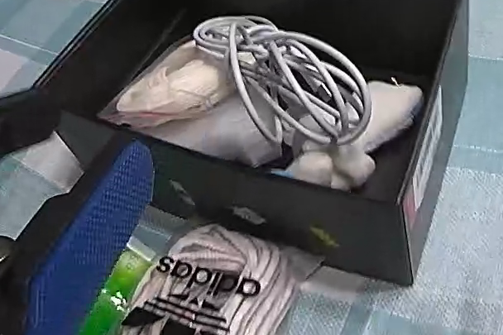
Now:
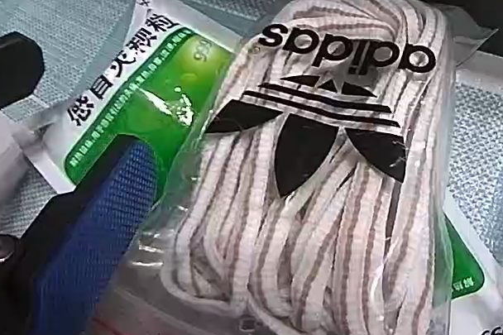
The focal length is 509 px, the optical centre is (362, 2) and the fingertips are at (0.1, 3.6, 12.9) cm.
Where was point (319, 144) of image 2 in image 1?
out of view
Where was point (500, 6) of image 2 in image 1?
[318, 245]
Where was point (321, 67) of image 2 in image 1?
[191, 288]
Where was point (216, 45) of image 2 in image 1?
[140, 258]
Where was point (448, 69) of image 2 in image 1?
[285, 286]
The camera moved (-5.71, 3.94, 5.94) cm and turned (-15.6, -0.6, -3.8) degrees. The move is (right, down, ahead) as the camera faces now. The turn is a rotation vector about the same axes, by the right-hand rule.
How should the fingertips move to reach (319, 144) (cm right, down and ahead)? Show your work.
Same point in image 1: out of view, so can't triangulate
Estimated depth ≈ 10.7 cm
Right of the camera = (x - centre x) · depth / focal length = (319 - 362) · 10.7 / 509 = -0.9 cm
Down from the camera = (y - centre y) · depth / focal length = (144 - 2) · 10.7 / 509 = 3.0 cm
From the fingertips = (right, down, depth) - fingertips = (-0.9, 3.0, 10.7) - (0.1, 3.6, 12.9) = (-1.0, -0.6, -2.2) cm
Between the fingers? maybe
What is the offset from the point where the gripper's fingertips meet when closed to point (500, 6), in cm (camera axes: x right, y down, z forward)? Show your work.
Same point in image 1: (318, 245)
Lens distortion: large, but it mostly cancels out here
Without the rotation = (318, 245) rotated by (15.6, 0.6, 3.8) degrees = (317, 88)
Disparity in x = 317 - 500 = -183 px
Pixels from centre = 317 - 362 = -45 px
Depth = (focal length · move right - pixels from centre · move ahead) / disparity = (509 · (-5.71) - (-45) · 5.94) / (-183) = (-2906.39 - (-267.3)) / (-183) = -2639.09 / (-183) = 14.4 cm
Right of the camera = (x - centre x) · depth / focal length = (500 - 362) · 14.4 / 509 = 3.9 cm
Down from the camera = (y - centre y) · depth / focal length = (6 - 2) · 14.4 / 509 = 0.1 cm
From the fingertips = (right, down, depth) - fingertips = (3.9, 0.1, 14.4) - (0.1, 3.6, 12.9) = (3.8, -3.5, 1.5) cm
Between the fingers? no
